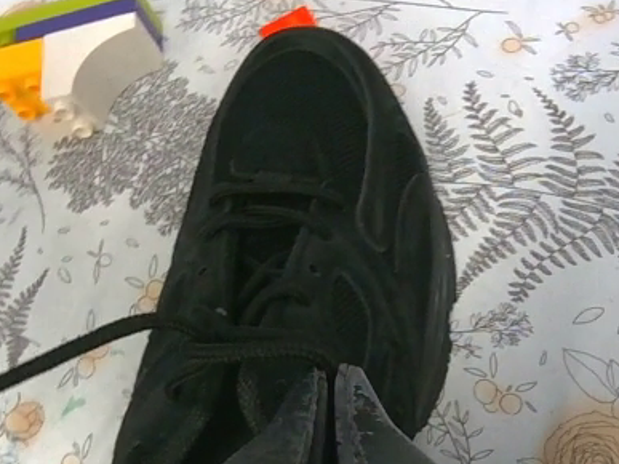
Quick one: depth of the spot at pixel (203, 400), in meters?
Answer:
The camera is 0.190 m from the spot at pixel (203, 400).
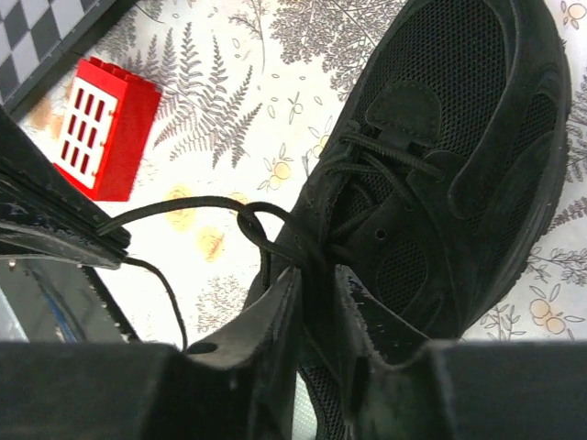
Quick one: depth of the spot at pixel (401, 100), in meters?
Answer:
The camera is 0.152 m from the spot at pixel (401, 100).
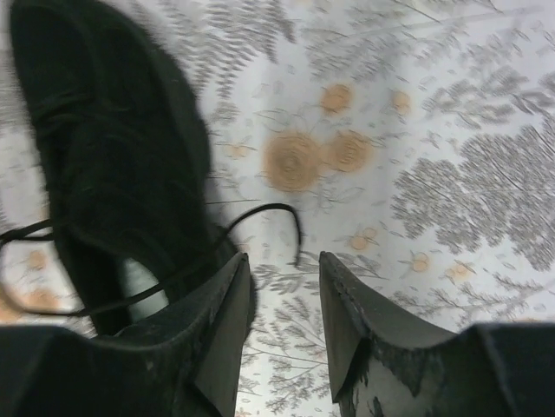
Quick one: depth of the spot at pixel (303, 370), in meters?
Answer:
The camera is 0.303 m from the spot at pixel (303, 370).
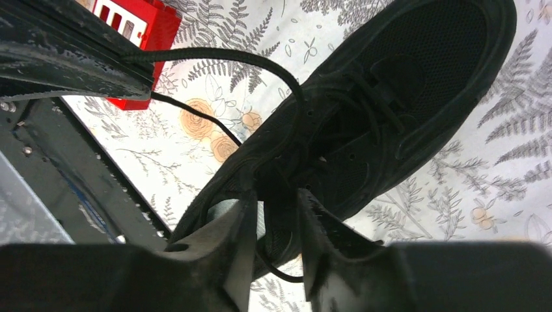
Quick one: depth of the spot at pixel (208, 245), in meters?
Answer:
The camera is 0.075 m from the spot at pixel (208, 245).
